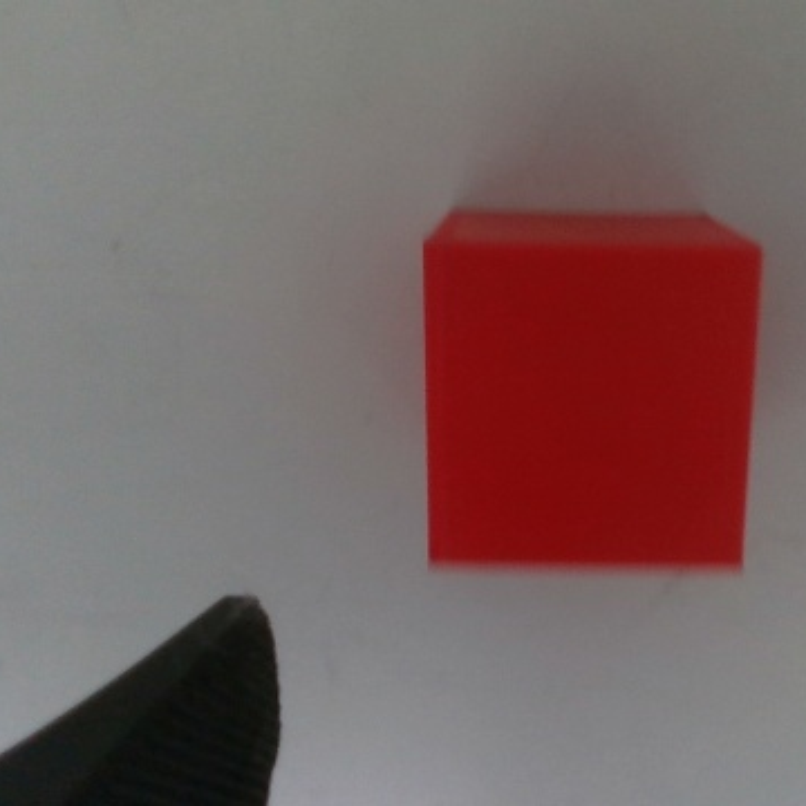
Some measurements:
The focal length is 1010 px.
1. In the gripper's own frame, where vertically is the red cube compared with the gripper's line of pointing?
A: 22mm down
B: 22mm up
B
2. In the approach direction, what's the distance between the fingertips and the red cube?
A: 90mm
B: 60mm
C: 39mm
C
